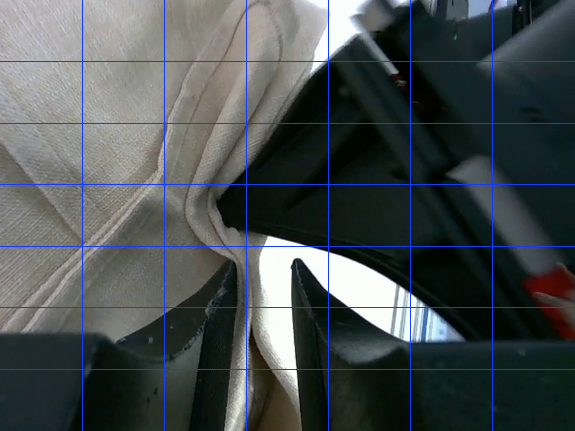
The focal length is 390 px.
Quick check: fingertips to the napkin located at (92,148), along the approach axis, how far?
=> 20mm
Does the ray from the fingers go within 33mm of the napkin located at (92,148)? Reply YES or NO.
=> NO
